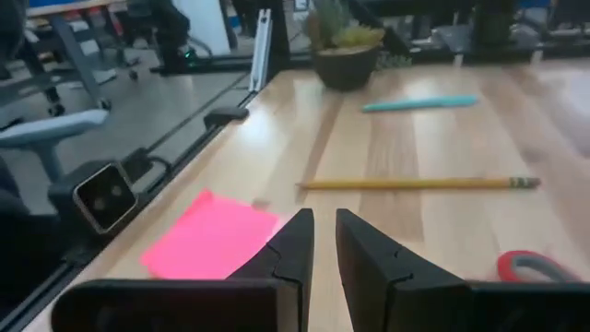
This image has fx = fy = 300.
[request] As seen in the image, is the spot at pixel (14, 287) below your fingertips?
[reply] yes
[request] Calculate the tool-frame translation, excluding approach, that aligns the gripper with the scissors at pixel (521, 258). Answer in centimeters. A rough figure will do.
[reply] 11 cm to the right, 5 cm down
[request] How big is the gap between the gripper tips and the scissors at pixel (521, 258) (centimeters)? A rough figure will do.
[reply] roughly 13 cm
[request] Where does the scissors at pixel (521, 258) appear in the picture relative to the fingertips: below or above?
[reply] below
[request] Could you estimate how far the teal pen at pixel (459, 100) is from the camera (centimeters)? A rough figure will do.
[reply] roughly 36 cm
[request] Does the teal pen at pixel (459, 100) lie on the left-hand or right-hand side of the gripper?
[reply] right
